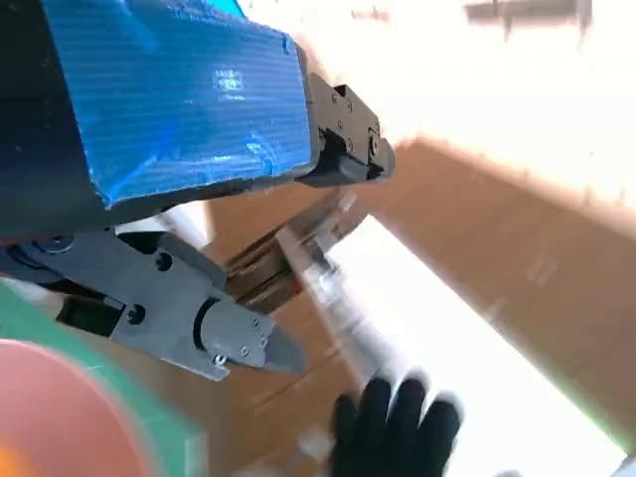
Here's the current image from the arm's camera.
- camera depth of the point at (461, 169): 3.0 metres
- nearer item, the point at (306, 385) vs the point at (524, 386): the point at (524, 386)
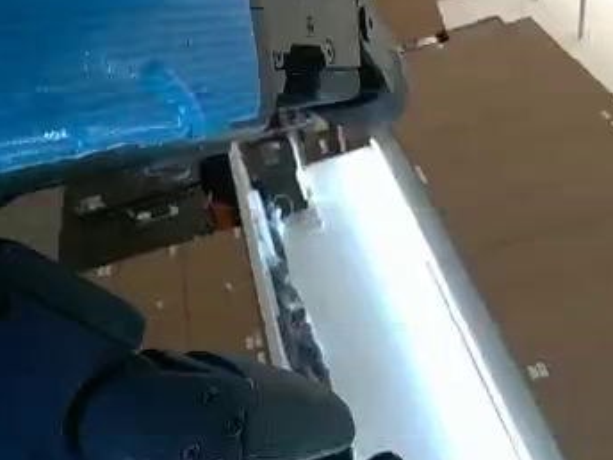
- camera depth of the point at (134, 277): 2.7 metres
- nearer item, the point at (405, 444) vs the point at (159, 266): the point at (405, 444)
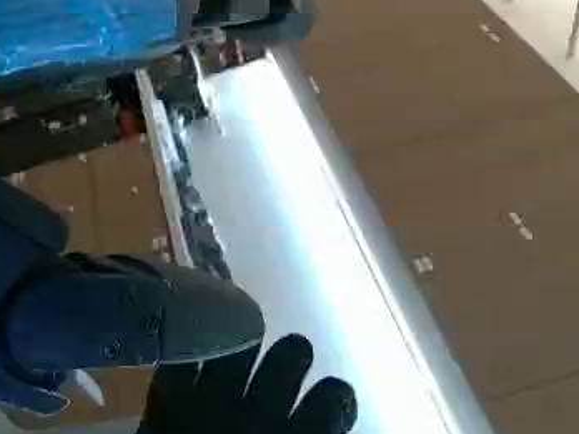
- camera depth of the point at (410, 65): 2.8 metres
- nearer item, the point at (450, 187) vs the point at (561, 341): the point at (561, 341)
